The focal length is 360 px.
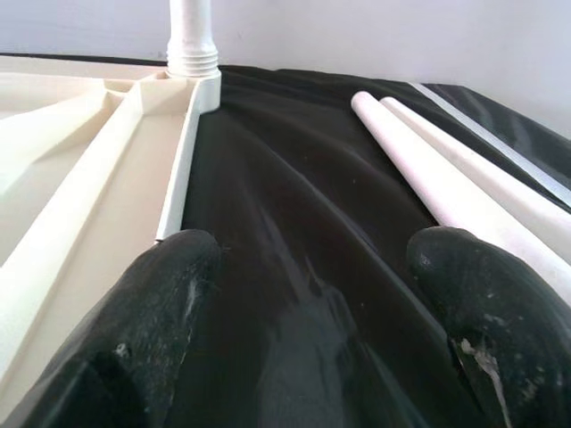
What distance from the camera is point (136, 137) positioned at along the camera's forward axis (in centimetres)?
26.8

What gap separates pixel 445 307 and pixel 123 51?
18.17 inches

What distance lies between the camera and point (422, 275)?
8.8cm

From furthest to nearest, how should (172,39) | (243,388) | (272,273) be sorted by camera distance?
(172,39) > (272,273) > (243,388)

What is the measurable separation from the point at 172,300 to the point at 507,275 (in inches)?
2.51

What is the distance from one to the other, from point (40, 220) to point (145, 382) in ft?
0.41

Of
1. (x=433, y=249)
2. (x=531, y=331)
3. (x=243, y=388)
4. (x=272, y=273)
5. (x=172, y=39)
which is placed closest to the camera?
(x=531, y=331)

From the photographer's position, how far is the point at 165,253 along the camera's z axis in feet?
0.25

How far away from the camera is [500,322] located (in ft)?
0.21

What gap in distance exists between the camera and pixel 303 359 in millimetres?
139

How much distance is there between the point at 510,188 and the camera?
23.2 cm

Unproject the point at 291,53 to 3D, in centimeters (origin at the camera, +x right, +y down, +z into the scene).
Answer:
(0.5, -20.3, 47.1)

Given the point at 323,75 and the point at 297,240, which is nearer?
the point at 297,240

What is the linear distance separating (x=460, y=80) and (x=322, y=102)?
0.25m

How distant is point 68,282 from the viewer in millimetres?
158

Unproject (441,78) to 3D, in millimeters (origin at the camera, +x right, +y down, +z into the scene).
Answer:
(219, -187, 513)

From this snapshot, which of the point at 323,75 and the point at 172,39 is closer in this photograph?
the point at 172,39

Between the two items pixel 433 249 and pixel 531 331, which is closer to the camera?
pixel 531 331

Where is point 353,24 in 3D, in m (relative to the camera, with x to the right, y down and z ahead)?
(0.085, -0.237, 0.462)

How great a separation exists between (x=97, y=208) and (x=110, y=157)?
0.132ft

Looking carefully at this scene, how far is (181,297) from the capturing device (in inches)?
2.85

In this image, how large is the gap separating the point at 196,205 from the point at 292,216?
57 millimetres

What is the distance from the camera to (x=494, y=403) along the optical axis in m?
0.06
